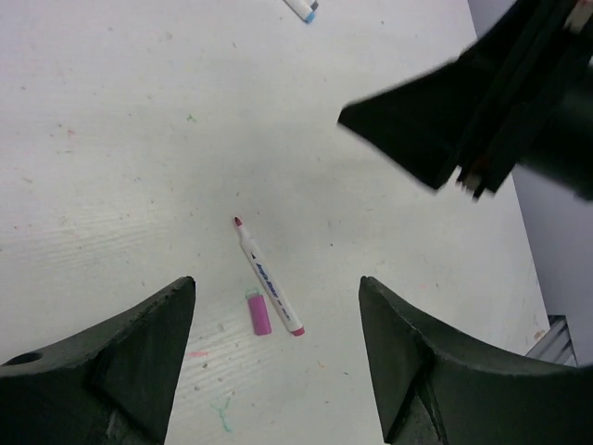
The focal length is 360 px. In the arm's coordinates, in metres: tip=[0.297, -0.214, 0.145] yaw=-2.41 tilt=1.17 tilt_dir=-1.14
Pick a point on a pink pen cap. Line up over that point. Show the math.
Pink pen cap: pixel (256, 301)
Spot straight below the gripper: (179, 295)
Error right in the image ~ 0.060 m
Error up in the image ~ -0.002 m
Image right, in the arm's axes = (cos(yaw), sin(yaw)) = (cos(-2.41), sin(-2.41)) = (-0.744, -0.668)
Image up, in the arm's axes = (-sin(yaw), cos(yaw)) = (0.668, -0.744)
Move = error right * image right + error up * image up = 0.060 * (-0.744, -0.668) + (-0.002) * (0.668, -0.744) = (-0.046, -0.039) m
New position = tip + move = (0.297, -0.214) + (-0.046, -0.039) = (0.251, -0.253) m
Distance to move = sqrt((-0.046)**2 + (-0.039)**2) = 0.060 m
Already lined up (within 0.02 m)? 0.060 >= 0.02, so no
